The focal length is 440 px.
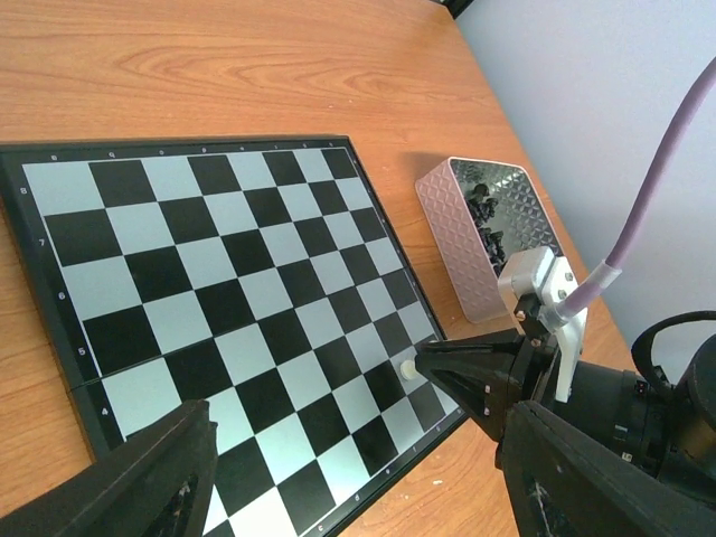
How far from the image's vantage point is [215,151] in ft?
1.063

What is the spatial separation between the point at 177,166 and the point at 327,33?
30.3 centimetres

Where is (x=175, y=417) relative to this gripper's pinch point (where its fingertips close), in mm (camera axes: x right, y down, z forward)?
(-36, -6, -12)

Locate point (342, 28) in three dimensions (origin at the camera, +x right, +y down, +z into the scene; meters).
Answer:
(-0.014, -0.294, 0.530)

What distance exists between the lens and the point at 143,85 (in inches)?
12.89

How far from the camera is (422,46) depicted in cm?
64.1

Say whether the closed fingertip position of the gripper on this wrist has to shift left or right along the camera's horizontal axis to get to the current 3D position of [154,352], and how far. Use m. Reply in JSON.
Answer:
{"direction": "left", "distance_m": 0.114}

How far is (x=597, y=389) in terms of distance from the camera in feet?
0.827

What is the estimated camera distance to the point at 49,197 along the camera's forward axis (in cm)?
24.4

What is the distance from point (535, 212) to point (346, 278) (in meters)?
0.327

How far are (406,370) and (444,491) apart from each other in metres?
0.103

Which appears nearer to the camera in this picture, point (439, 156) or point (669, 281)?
point (439, 156)

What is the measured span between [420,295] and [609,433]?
0.628 ft

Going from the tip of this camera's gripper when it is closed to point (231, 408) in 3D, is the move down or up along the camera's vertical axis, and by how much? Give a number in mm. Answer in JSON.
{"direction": "down", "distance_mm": 48}

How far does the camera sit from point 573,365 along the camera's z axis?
24.2 cm

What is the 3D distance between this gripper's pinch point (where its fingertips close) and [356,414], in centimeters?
22.4

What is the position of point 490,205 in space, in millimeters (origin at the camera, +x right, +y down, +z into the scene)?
(173, -82, 554)

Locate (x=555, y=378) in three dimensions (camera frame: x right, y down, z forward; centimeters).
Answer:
(11.7, 6.3, 25.4)

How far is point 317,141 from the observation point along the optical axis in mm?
396

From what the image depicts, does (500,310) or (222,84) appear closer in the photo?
(222,84)

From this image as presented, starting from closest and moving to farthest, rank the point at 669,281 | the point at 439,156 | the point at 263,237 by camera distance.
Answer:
1. the point at 263,237
2. the point at 439,156
3. the point at 669,281

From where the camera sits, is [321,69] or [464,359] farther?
[321,69]

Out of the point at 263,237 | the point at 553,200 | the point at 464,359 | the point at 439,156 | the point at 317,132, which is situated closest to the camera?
the point at 464,359

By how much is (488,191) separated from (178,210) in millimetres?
402

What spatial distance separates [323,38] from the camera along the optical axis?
0.496 meters

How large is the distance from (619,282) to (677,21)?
38.0cm

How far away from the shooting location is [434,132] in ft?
1.846
